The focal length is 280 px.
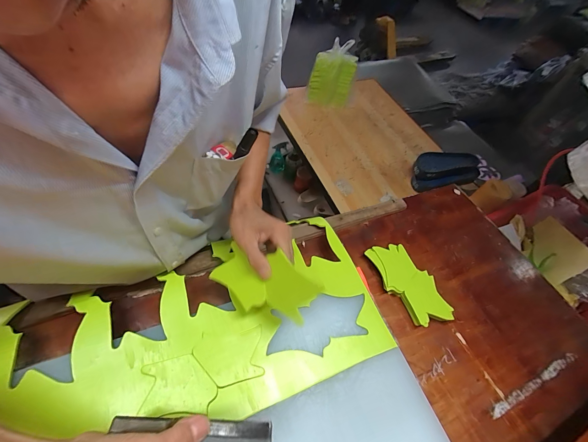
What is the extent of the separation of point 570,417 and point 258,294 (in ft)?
1.783

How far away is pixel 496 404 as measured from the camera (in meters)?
0.462

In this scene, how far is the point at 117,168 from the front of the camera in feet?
0.812

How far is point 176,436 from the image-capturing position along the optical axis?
239mm

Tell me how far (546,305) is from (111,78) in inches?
32.62

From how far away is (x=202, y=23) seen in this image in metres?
0.198

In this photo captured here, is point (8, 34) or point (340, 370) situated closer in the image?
point (8, 34)

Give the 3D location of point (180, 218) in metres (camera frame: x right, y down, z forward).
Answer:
(-0.153, -0.003, 0.375)

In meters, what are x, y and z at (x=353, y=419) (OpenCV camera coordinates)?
(0.082, 0.273, 0.383)

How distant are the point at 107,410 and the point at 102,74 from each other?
0.376 metres

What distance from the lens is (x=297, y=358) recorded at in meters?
0.410

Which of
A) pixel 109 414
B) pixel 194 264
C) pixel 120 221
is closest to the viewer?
pixel 120 221

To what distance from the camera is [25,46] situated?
0.157 m

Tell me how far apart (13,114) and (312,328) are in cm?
40.7

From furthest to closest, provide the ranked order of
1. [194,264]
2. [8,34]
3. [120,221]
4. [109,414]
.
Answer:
[194,264]
[109,414]
[120,221]
[8,34]

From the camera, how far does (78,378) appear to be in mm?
352

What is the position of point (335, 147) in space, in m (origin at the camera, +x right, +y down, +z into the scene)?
(0.164, -0.289, 1.101)

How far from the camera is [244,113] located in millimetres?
327

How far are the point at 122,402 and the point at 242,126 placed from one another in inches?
14.64

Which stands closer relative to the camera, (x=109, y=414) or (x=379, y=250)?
(x=109, y=414)

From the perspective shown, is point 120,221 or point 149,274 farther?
point 149,274

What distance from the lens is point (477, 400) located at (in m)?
0.464

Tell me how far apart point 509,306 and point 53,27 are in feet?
2.543
